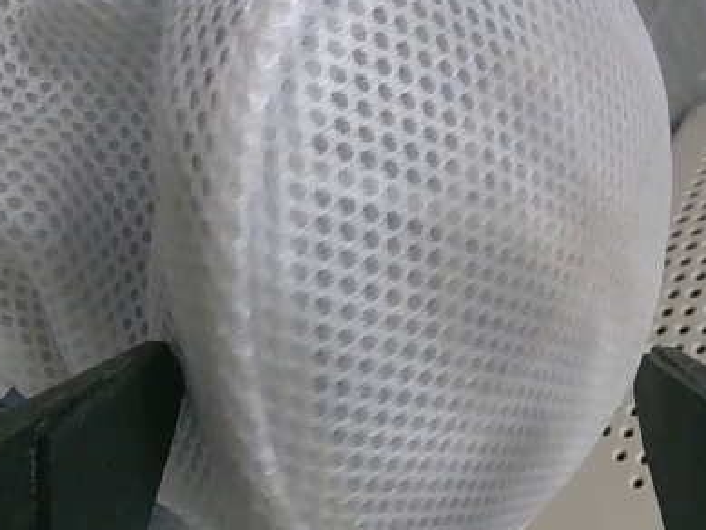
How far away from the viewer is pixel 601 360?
6.87 inches

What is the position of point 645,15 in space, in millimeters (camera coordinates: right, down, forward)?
(171, -146, 443)

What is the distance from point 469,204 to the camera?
133 mm

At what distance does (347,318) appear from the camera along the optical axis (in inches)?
4.96

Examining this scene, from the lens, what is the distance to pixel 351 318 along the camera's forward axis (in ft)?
0.414

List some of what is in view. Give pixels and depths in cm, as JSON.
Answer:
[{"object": "laundry bag", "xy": [378, 160], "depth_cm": 12.3}]

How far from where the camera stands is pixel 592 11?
0.159m

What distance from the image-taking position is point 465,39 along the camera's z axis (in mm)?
131

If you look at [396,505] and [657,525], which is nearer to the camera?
[396,505]

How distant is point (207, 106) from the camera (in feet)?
0.372

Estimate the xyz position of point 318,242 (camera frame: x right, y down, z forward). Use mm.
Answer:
(-5, -3, 120)

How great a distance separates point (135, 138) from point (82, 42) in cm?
2.1

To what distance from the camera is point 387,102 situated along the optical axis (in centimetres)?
12.3

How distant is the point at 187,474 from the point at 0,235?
5.8cm

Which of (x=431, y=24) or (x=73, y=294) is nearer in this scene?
(x=431, y=24)

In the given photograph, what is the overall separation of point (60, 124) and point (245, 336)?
0.063m

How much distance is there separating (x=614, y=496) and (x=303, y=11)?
0.244m

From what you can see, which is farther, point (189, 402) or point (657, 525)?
point (657, 525)
